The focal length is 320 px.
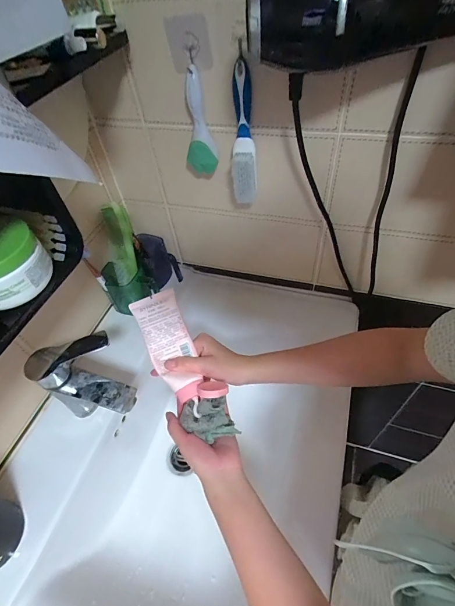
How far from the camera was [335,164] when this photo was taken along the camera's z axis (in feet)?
1.565

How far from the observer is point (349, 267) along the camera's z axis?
2.004ft

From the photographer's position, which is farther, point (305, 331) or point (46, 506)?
point (305, 331)

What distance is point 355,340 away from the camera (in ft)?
1.397

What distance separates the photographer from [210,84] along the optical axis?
17.73 inches

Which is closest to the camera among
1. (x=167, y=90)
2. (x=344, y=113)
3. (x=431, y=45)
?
(x=431, y=45)

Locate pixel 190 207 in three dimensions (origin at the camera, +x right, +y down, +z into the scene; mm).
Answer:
(-71, -184, 625)

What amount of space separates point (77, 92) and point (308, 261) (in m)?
0.480

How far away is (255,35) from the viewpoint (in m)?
0.296

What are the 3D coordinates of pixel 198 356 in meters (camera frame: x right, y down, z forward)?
(-0.039, 0.071, 0.433)

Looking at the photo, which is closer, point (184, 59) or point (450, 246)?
point (184, 59)

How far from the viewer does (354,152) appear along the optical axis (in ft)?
1.495

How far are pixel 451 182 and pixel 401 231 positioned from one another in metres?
0.094

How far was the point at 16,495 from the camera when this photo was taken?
19.48 inches

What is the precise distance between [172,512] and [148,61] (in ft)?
2.605

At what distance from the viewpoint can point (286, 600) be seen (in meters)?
0.285

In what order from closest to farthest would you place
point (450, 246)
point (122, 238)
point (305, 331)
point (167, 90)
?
point (167, 90) → point (450, 246) → point (122, 238) → point (305, 331)

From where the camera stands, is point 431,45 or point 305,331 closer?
point 431,45

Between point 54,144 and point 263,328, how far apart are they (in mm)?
537

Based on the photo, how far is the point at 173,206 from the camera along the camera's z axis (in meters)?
0.634

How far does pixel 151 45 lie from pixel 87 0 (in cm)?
8.5

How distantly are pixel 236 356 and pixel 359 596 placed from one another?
267 millimetres

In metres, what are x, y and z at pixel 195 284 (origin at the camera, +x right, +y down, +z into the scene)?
(-0.075, -0.042, 0.749)
